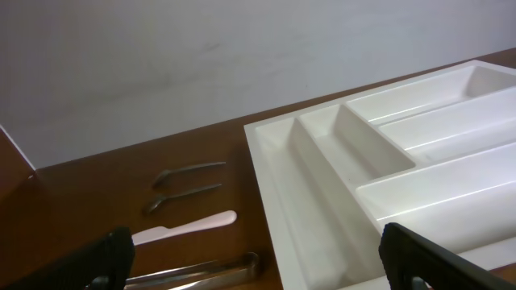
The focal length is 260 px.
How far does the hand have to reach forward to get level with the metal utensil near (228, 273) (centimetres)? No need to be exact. roughly 11 centimetres
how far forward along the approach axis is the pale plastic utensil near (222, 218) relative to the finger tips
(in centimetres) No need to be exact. roughly 19 centimetres
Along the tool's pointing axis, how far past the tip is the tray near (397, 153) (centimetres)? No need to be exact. roughly 20 centimetres
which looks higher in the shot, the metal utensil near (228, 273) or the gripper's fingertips the gripper's fingertips
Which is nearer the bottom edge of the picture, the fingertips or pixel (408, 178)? the fingertips
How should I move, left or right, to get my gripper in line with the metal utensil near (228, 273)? left
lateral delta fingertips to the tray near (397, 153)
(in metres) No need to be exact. right 0.16 metres
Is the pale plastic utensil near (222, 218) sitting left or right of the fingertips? left
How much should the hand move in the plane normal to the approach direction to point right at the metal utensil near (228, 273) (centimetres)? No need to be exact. left 3 centimetres, down 17 centimetres
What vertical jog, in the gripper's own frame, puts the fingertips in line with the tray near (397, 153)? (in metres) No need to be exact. down 0.07 metres
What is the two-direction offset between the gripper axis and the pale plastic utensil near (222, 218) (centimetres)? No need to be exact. left 5 centimetres, down 16 centimetres
